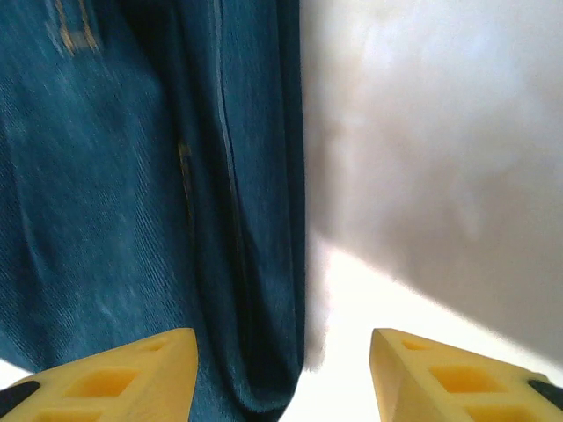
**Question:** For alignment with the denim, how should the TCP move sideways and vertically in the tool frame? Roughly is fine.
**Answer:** 5 centimetres left, 3 centimetres up

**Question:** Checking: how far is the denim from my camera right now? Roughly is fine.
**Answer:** approx. 12 centimetres

